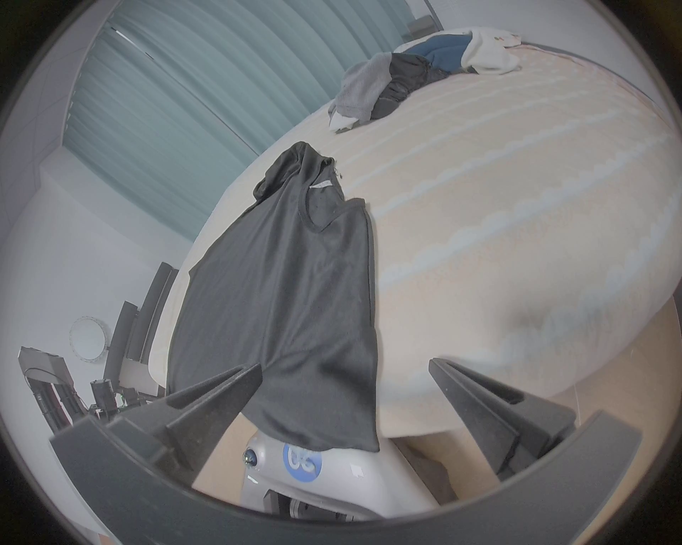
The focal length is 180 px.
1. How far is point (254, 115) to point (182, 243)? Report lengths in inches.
75.6 inches
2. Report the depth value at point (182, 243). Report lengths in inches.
78.9 inches
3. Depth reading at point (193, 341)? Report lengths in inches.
11.7 inches
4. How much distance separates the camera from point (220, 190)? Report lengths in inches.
63.3 inches
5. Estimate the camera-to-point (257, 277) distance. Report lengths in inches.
9.9 inches
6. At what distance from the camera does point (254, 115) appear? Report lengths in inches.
43.0 inches
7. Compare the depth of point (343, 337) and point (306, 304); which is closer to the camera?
point (343, 337)
